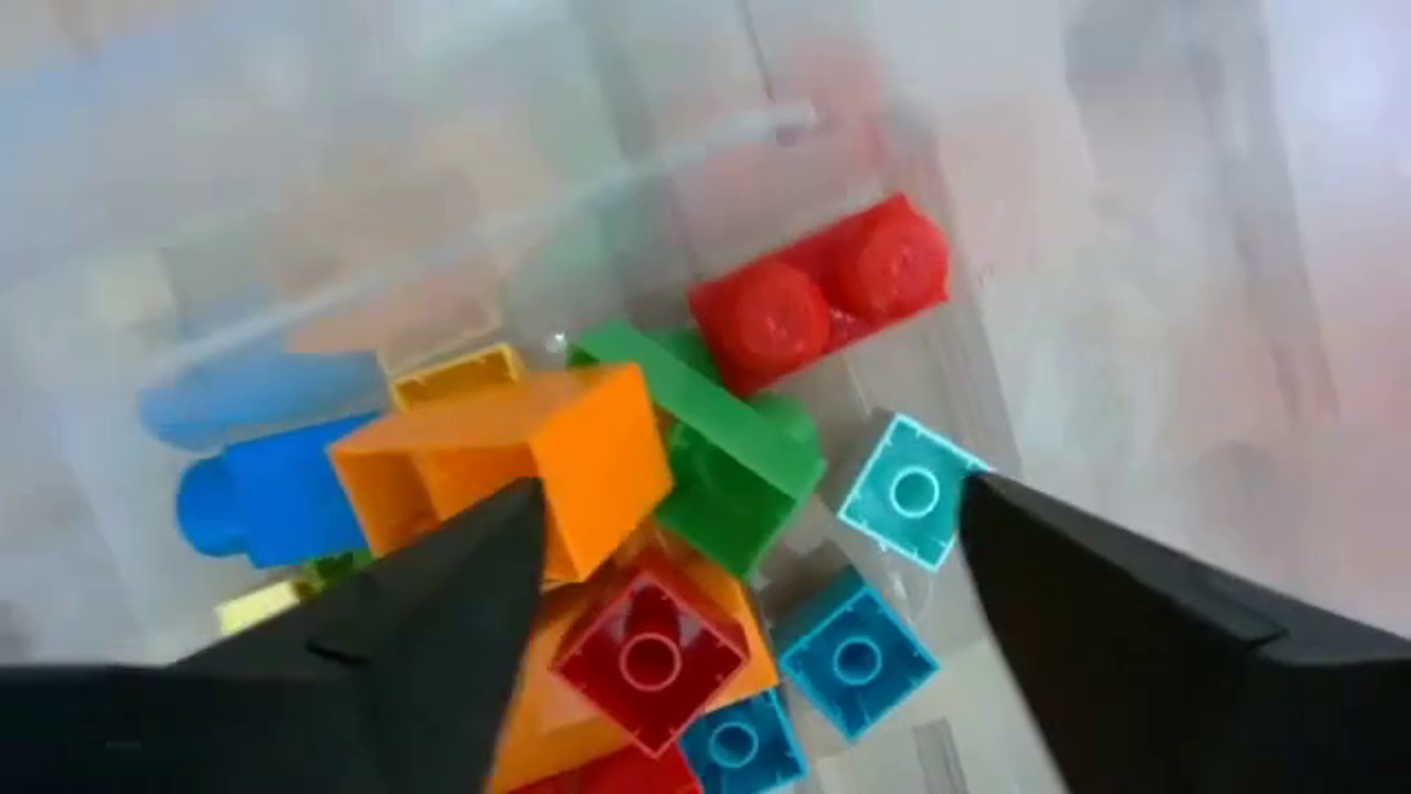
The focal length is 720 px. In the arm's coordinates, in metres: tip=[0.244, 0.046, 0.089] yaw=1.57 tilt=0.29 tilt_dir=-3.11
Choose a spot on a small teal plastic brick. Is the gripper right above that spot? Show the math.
Small teal plastic brick: pixel (854, 660)
Spot straight below the gripper: (754, 464)
Gap right in the image: about 0.031 m
Gap up in the image: about -0.062 m
Image right, in the arm's axes = (cos(yaw), sin(yaw)) = (cos(1.57), sin(1.57)) = (0.001, 1.000)
Image up, in the arm's axes = (-sin(yaw), cos(yaw)) = (-1.000, 0.001)
Move = gap right * image right + gap up * image up = 0.031 * (0.001, 1.000) + (-0.062) * (-1.000, 0.001) = (0.062, 0.031) m
Goal = tip + move = (0.244, 0.046) + (0.062, 0.031) = (0.306, 0.077) m
Length of the move = sqrt(0.062^2 + 0.031^2) = 0.069 m
Lined up (within 0.02 m)? 0.069 >= 0.02, so no
